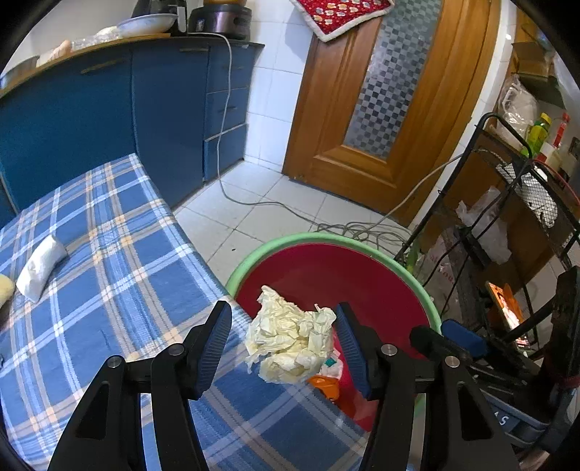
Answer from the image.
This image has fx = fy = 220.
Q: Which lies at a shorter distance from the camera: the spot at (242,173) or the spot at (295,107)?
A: the spot at (295,107)
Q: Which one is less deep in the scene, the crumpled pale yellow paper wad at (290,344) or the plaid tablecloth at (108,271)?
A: the crumpled pale yellow paper wad
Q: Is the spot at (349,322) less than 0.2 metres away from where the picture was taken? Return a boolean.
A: true
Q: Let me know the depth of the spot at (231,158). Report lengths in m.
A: 1.247 metres
